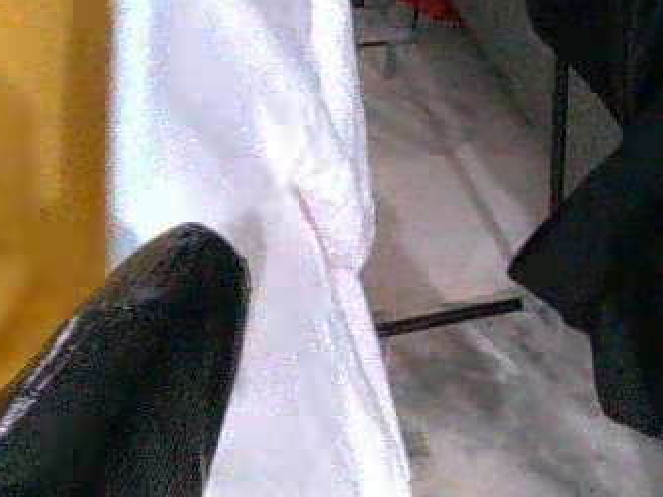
> How far back from the lens is the point at column 221, row 338? Answer in cm. Just the number.
9.0
> So how far away from us is the point at column 85, row 394 in this picture? Answer in cm. Just the number.
7.0
> Taking depth into account, what's the distance between the point at column 150, row 144 and the point at column 237, row 332? Answer in cm. Just the number.
5.1
> Distance, the point at column 490, row 322 to the point at column 480, row 285? Answer in cm. Just the number.
6.1
> Along the viewing direction, how far away is the point at column 490, row 322? Answer in cm. Just the number.
103.7
